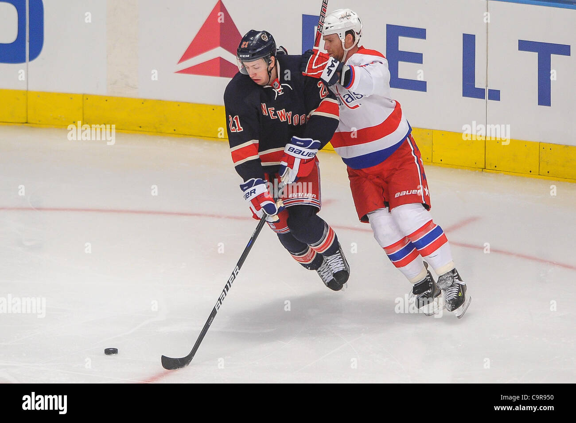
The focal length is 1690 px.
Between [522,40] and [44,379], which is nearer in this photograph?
[44,379]

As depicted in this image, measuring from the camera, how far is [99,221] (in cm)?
966

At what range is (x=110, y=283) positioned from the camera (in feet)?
25.6

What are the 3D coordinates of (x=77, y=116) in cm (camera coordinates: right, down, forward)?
(-175, -79, 1405)

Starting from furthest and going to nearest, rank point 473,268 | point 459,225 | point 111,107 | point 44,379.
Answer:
1. point 111,107
2. point 459,225
3. point 473,268
4. point 44,379

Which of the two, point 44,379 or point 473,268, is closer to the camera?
point 44,379

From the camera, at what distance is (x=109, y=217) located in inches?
388

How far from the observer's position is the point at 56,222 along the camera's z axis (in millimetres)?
9602

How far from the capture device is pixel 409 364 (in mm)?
6117

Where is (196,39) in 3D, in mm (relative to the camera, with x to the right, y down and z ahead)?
(-734, -1376, 13562)

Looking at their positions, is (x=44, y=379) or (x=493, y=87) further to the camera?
(x=493, y=87)

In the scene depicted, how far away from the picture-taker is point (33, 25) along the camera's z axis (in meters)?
13.9

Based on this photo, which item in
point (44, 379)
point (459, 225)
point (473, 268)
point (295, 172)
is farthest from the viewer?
point (459, 225)

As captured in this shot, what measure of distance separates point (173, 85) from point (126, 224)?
4.29 metres

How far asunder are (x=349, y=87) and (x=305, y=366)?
1139mm

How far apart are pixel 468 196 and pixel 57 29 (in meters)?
4.35

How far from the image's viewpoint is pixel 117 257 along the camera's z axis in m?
8.52

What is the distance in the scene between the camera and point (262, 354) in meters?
6.30

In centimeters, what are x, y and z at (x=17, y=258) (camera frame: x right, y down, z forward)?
(-134, 23, 835)

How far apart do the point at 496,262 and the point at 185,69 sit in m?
5.57

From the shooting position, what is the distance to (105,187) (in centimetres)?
1106

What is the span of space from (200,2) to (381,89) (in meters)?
6.93

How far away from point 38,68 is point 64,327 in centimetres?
754
